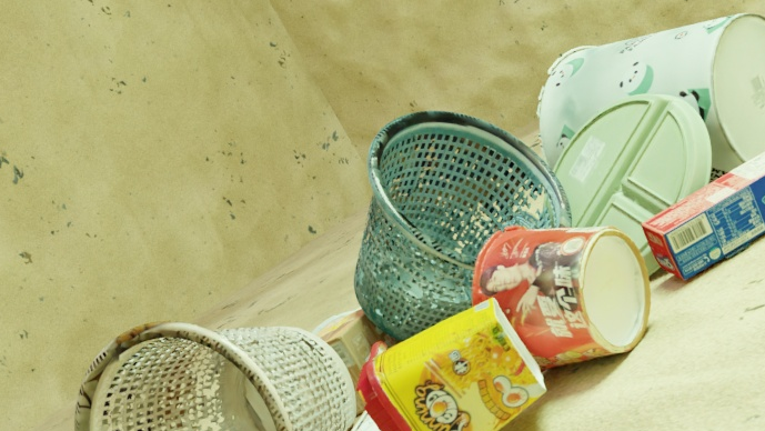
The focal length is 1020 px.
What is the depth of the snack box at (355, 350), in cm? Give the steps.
Edges: (313, 329), (355, 384)
True size ≈ 7.9 cm
Size in pixels = sqrt((355 - 313)^2 + (384 - 329)^2) = 69 px
Distance = focal length * true size / size in pixels = 1020 * 7.9 / 69 = 116.8 cm
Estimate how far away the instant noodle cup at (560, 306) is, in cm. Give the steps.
Edges: (471, 297), (650, 297)
True size ≈ 15.7 cm
Size in pixels = 650 - 471 = 179 px
Distance = focal length * true size / size in pixels = 1020 * 15.7 / 179 = 89.5 cm
